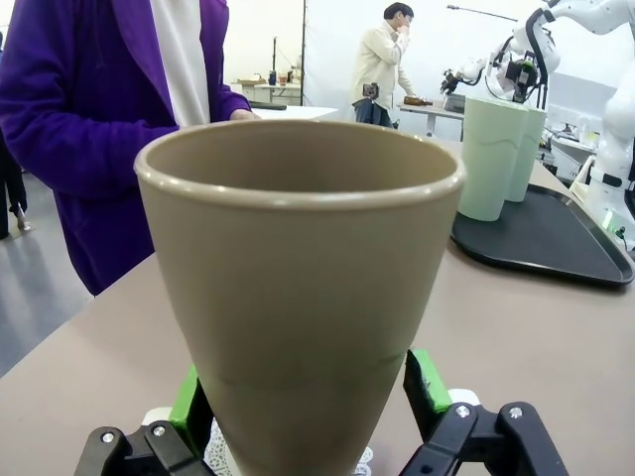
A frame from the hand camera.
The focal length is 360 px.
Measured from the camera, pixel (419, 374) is 12 centimetres away.
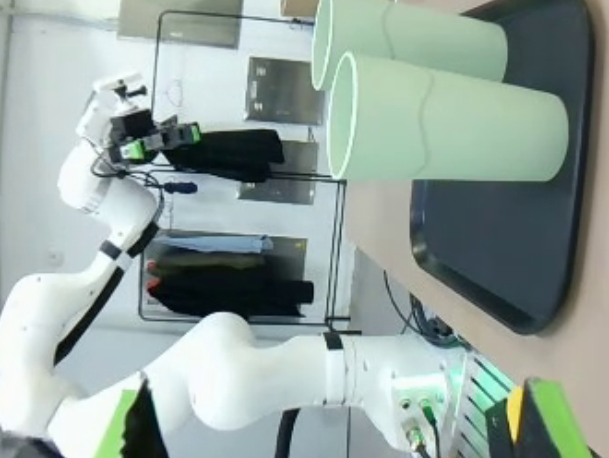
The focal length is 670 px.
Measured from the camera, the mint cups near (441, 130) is 42 centimetres away.
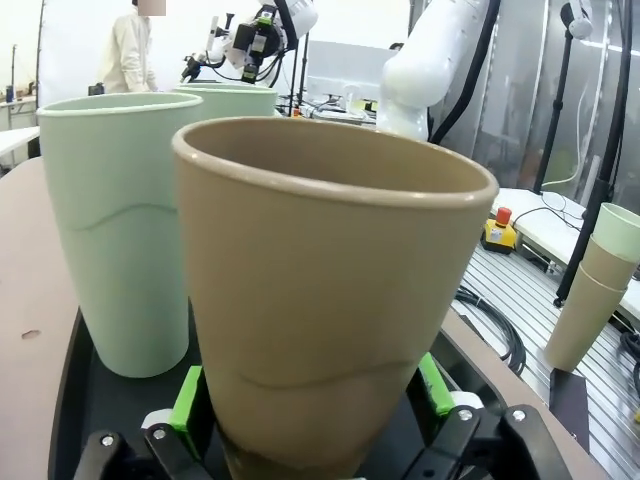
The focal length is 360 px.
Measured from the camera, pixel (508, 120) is 270 centimetres away.
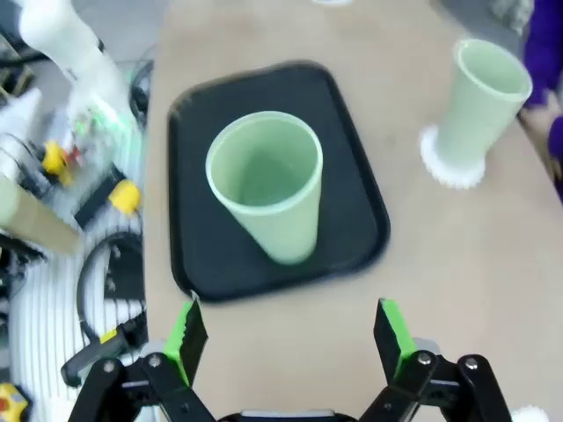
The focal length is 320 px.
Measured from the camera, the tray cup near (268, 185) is 32 centimetres away.
